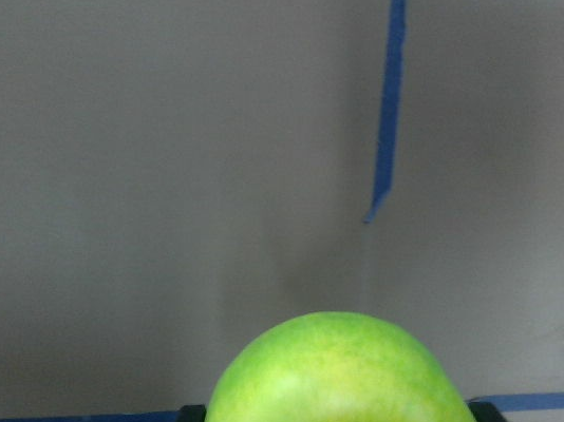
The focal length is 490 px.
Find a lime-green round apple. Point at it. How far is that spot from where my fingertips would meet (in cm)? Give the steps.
Where the fingertips would meet: pixel (334, 420), depth: about 16.0 cm
Lime-green round apple: pixel (334, 405), depth: about 14.5 cm
Ahead = object depth - fingertip depth = 14.5 - 16.0 = -1.5 cm
Right of the fingertips: about -0.1 cm
Down from the fingertips: about -1.0 cm
Total distance = sqrt(ahead^2 + right^2 + down^2) = sqrt((-1.5)^2 + (-0.1)^2 + (-1.0)^2) = 1.8 cm
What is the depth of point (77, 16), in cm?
21.3
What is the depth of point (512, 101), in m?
0.26
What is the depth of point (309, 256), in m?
0.24
